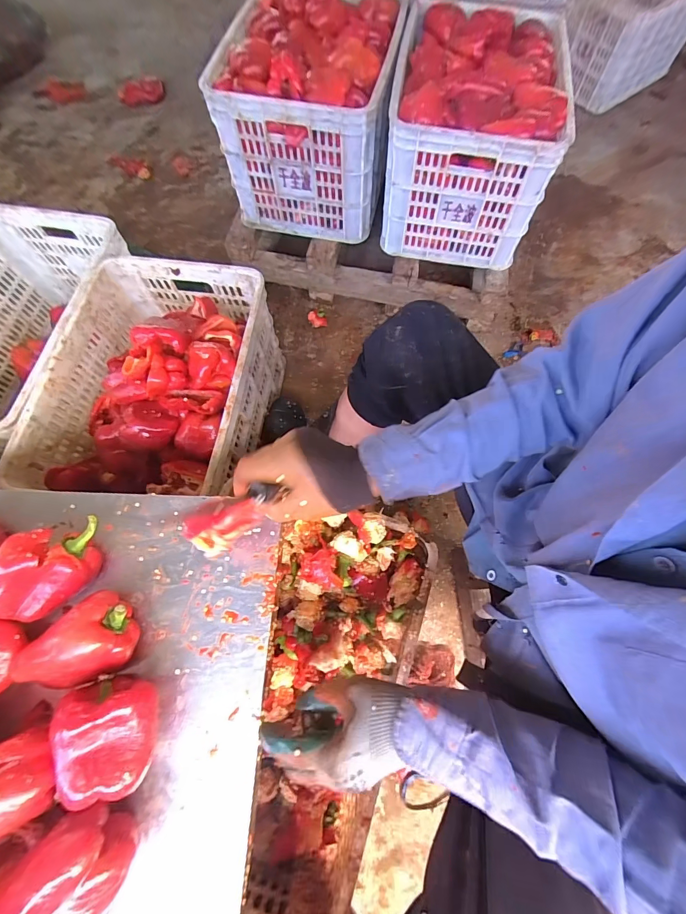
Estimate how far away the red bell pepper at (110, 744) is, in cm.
35.7
